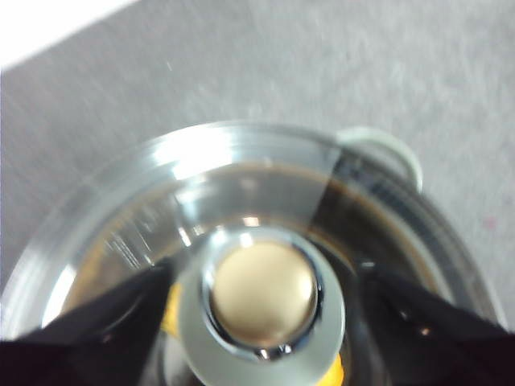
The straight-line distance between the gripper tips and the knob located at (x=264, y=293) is 1 centimeter.
